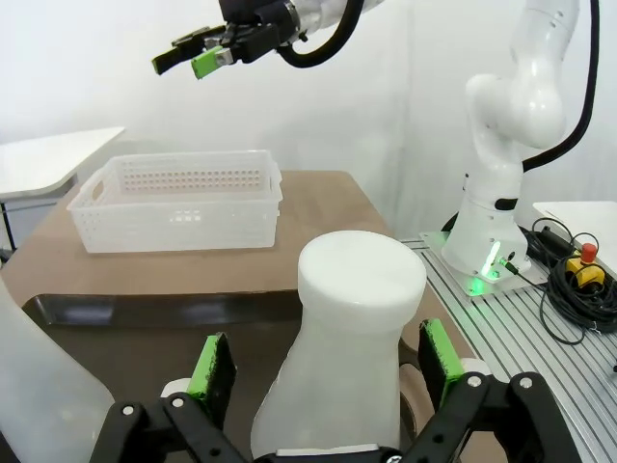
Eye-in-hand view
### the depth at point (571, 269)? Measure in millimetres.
Approx. 660 millimetres

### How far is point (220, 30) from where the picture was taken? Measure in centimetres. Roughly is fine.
Approx. 37 centimetres

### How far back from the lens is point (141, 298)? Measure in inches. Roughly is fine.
Approx. 12 inches

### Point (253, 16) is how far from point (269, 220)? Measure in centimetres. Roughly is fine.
Approx. 26 centimetres

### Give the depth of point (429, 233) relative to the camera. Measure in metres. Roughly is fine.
Approx. 0.91 metres

